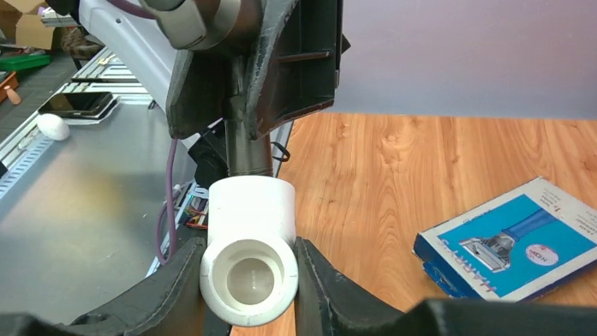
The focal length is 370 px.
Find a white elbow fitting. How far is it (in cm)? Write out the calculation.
Position in the image: (249, 267)
Edges: (248, 176), (248, 326)
Size in the image = 326 - 176 = 150 px
Real size ≈ 5.7 cm
Depth = focal length · real size / size in the image = 370 · 5.7 / 150 = 14.1 cm
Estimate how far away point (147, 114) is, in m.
0.743
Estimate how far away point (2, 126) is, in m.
2.434
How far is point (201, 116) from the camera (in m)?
0.141
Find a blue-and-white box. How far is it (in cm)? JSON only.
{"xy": [506, 252], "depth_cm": 39.8}
